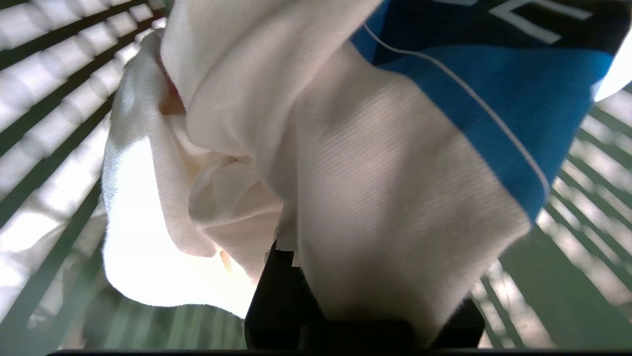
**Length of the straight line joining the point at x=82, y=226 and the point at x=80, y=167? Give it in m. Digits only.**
0.098

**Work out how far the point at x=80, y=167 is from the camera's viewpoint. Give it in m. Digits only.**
0.367

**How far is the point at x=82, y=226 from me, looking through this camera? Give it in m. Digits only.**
0.418

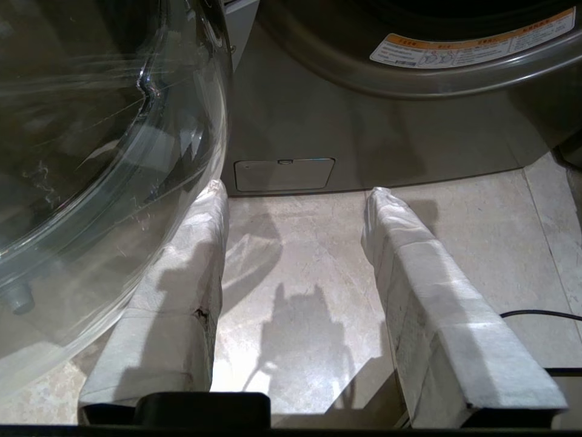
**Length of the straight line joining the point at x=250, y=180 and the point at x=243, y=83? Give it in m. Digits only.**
0.245

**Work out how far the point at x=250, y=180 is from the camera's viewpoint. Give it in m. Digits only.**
0.676

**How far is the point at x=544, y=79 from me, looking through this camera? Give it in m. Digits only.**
0.521

